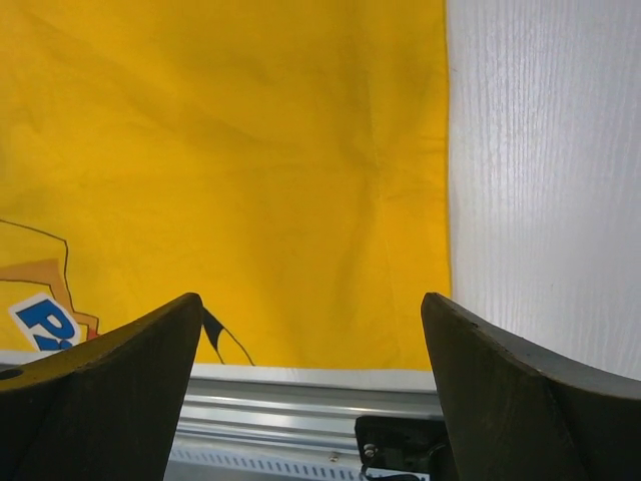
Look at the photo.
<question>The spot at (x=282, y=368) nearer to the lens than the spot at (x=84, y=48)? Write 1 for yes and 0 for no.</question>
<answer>0</answer>
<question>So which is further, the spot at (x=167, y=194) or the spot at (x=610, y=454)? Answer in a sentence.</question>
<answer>The spot at (x=167, y=194), it's more distant.</answer>
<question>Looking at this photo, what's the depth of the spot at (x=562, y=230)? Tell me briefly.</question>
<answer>Somewhere near 9.6 inches.</answer>
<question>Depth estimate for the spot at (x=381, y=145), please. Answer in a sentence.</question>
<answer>It's about 9.5 inches away.</answer>
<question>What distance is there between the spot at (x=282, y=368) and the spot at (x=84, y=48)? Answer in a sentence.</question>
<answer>They're about 11.6 inches apart.</answer>
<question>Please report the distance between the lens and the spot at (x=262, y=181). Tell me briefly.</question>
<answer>About 10.7 inches from the camera.</answer>
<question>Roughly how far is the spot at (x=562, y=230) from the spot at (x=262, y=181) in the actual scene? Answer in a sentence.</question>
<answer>That's roughly 7.8 inches.</answer>
